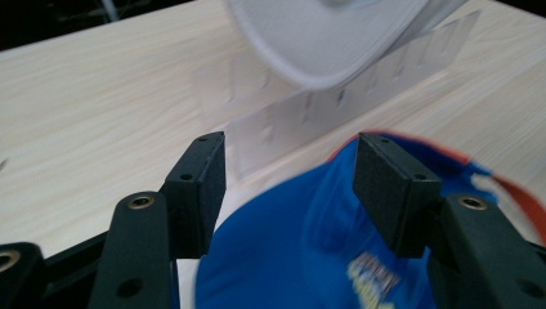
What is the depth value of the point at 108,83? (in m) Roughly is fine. Looks like 0.32 meters.
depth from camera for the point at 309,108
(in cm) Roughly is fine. About 23 centimeters from the camera.
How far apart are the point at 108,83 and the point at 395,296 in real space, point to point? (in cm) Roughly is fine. I get 35 centimeters.
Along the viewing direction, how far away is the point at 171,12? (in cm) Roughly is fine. Estimated at 43 centimeters.
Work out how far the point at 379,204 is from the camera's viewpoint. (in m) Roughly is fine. Roughly 0.09 meters.
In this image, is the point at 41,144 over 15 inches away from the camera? no
